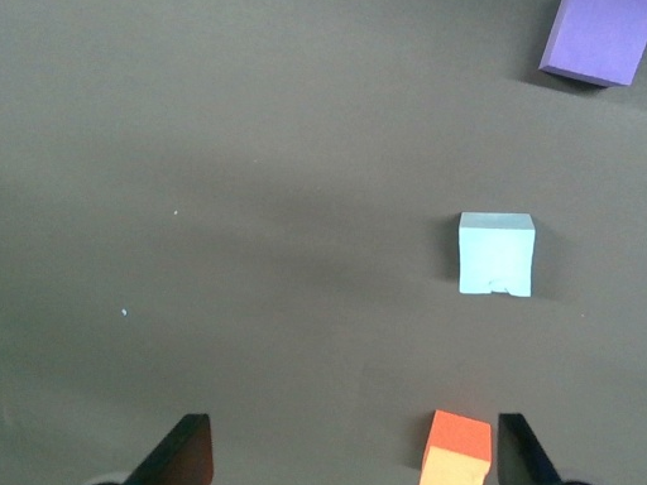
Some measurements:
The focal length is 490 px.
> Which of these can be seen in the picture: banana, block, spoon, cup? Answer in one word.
Block
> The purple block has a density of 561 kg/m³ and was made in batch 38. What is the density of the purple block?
The purple block has a density of 561 kg/m³.
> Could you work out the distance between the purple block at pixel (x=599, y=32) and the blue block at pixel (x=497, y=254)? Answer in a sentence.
The 3D distance between the purple block at pixel (x=599, y=32) and the blue block at pixel (x=497, y=254) comes to 18.2cm.
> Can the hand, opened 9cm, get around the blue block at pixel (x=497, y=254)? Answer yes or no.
yes
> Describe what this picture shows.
A purple block, a pale blue block and an orange block sit on a grey surface, with two dark gripper fingers at the bottom edge.
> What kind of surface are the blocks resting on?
A plain grey surface
